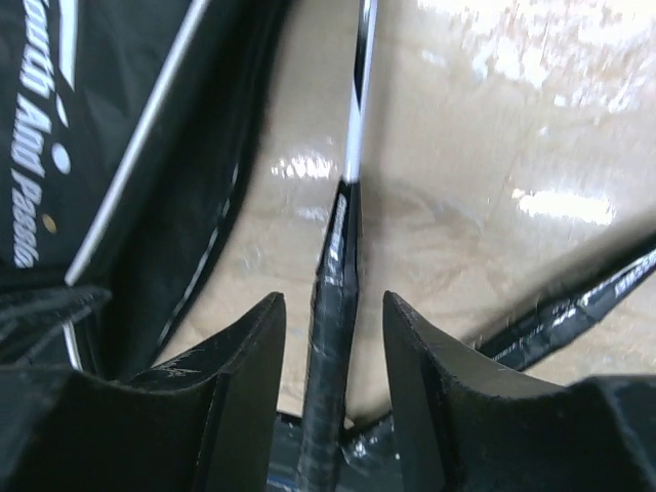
[request] farther from camera: the spot at column 195, row 124 than the spot at column 625, row 156?
[reply] Yes
[request] Which has more distance from the camera: the spot at column 298, row 418 or the spot at column 94, row 320? Reply in plain English.
[reply] Checking the spot at column 94, row 320 against the spot at column 298, row 418, the farther from the camera turns out to be the spot at column 298, row 418.
[request] Which of these is closer to the viewer: the spot at column 618, row 323 or the spot at column 399, row 416? Reply in plain English.
[reply] When the spot at column 618, row 323 and the spot at column 399, row 416 are compared by distance to the camera, the closer is the spot at column 399, row 416.
[request] Find the distance between the spot at column 505, row 216 and the camera. [cm] Reply in plain English.
[reply] Along the camera's viewing axis, the spot at column 505, row 216 is 18.5 cm out.
[request] distance the spot at column 298, row 418 and the spot at column 618, row 323
[cm] Reply in plain English.
[reply] The distance from the spot at column 298, row 418 to the spot at column 618, row 323 is 20.1 cm.
